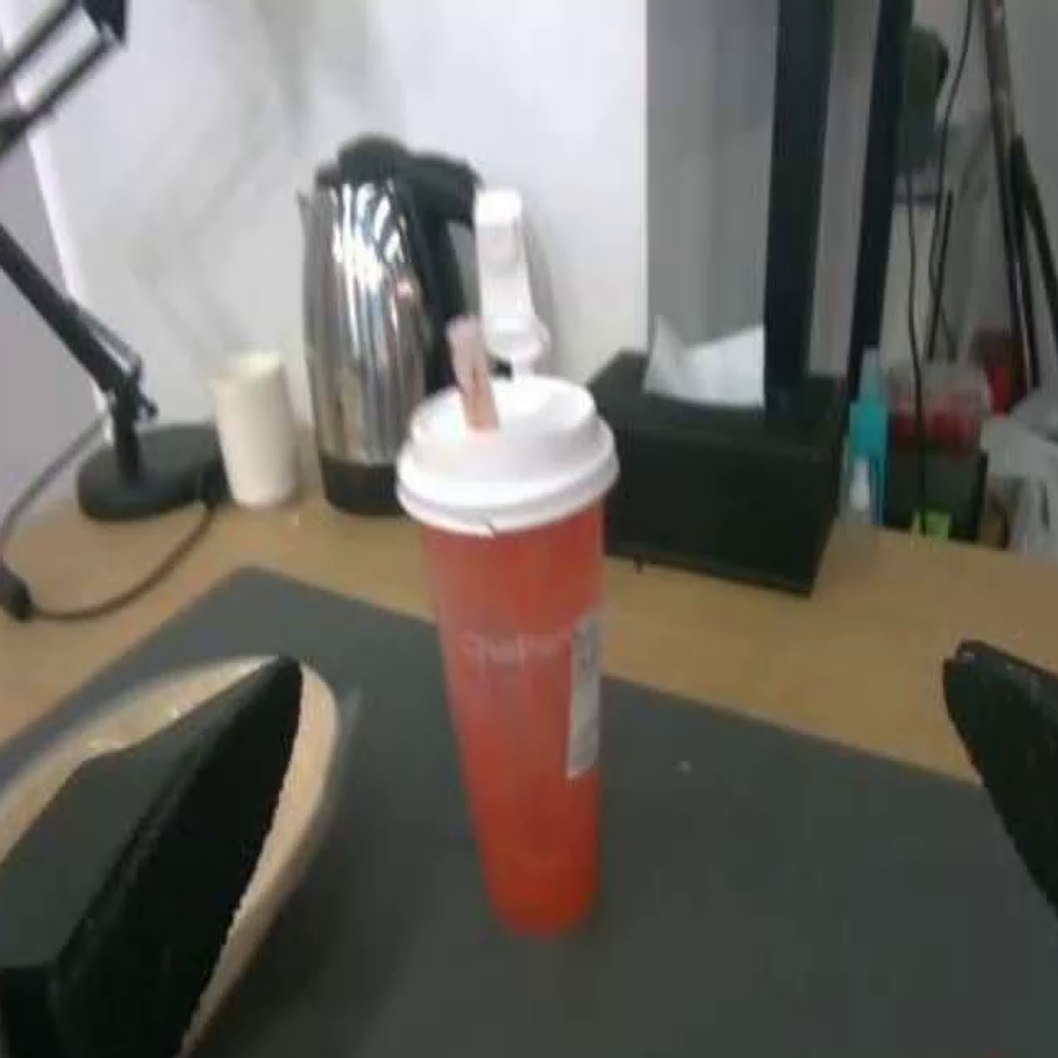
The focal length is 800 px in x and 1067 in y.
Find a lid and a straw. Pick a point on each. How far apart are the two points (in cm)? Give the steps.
Lid: at (530, 473), depth ≈ 29.2 cm
Straw: at (469, 358), depth ≈ 28.1 cm
Gap in the image plane ≈ 3.6 cm
Depth gap = 29.2 - 28.1 = 1.1 cm
Total distance = sqrt(gap in the image plane^2 + depth gap^2) = sqrt(3.6^2 + 1.1^2) = 3.8 cm
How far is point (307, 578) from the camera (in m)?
0.657
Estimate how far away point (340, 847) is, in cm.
43.8
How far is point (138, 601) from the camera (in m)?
0.645
